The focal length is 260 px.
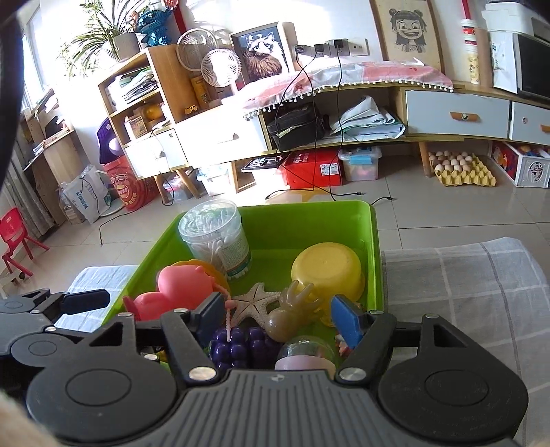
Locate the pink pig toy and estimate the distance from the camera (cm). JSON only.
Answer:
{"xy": [172, 292], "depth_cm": 21.3}

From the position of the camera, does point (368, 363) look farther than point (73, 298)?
No

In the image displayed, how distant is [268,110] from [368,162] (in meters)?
0.430

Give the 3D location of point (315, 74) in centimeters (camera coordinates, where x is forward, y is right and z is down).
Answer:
(80.0, 14.0, -60.8)

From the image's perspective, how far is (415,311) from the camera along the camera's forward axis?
0.215 metres

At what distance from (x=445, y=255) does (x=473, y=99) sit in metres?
0.819

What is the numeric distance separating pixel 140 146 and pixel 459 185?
57.04 inches

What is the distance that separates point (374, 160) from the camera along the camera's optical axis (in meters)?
0.940

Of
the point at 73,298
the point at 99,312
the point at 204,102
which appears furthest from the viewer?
the point at 204,102

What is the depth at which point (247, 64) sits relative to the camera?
3.220 ft

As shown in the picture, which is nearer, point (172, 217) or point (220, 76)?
point (220, 76)

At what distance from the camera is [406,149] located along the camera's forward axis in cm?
107.1

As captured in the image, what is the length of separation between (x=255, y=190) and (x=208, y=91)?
551mm

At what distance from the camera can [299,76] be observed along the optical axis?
0.812 meters

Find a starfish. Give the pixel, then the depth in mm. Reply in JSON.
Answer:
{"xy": [254, 299], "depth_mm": 252}

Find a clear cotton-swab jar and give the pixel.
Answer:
[217, 237]

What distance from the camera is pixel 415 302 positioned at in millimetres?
222

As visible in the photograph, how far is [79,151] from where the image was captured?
1.512 metres

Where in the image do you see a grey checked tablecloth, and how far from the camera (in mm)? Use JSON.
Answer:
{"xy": [481, 303], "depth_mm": 193}

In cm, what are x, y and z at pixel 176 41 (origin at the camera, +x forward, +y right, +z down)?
(89.5, -48.6, -95.6)

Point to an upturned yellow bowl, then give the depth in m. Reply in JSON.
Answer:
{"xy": [327, 272], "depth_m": 0.237}

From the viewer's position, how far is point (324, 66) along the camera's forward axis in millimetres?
876

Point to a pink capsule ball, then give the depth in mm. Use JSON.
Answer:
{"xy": [306, 354], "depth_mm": 164}
